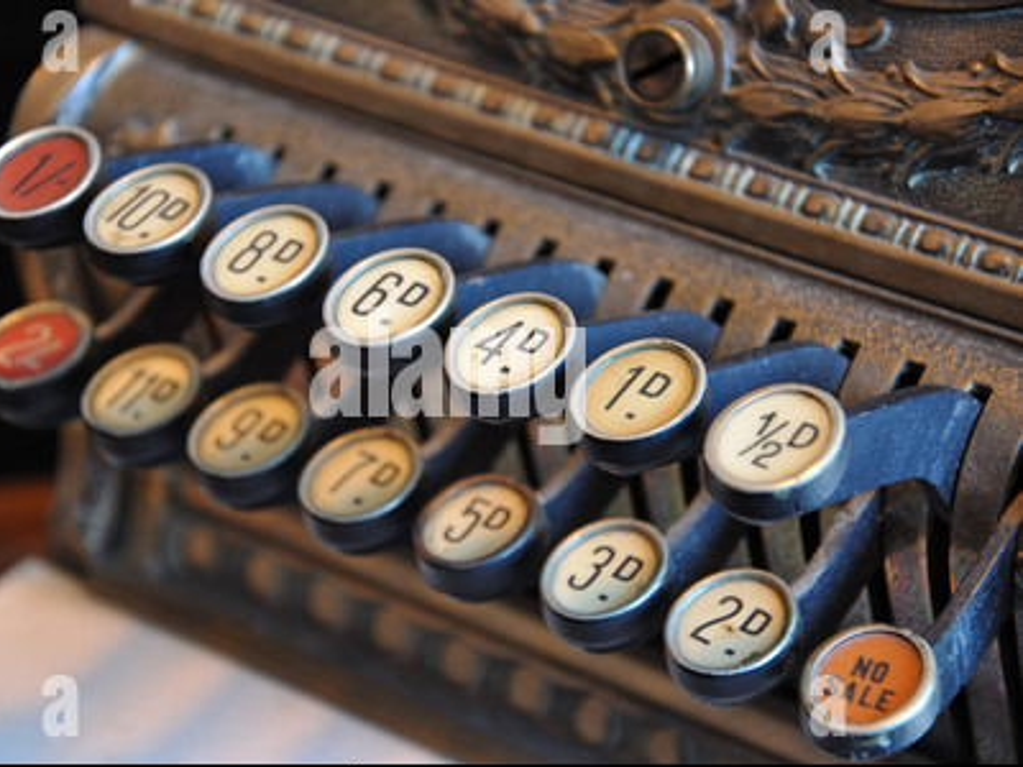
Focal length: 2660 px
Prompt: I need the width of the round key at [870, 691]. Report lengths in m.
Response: 0.025 metres

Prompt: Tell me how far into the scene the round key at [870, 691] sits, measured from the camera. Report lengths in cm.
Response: 45.3 centimetres

